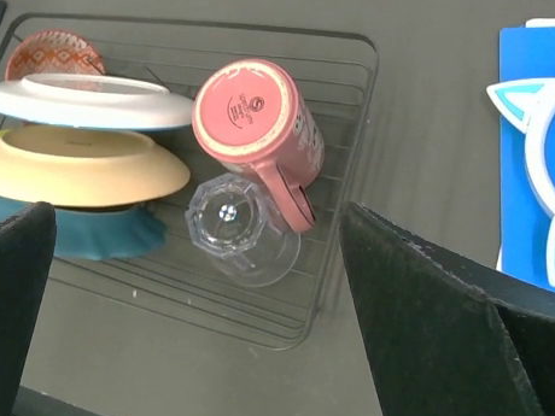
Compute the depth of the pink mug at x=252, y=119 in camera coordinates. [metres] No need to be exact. 0.35 meters.
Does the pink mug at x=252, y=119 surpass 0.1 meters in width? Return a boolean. False
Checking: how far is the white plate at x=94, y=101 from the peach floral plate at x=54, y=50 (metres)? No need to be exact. 0.17 meters.
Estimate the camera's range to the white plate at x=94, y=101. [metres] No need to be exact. 0.38 meters.
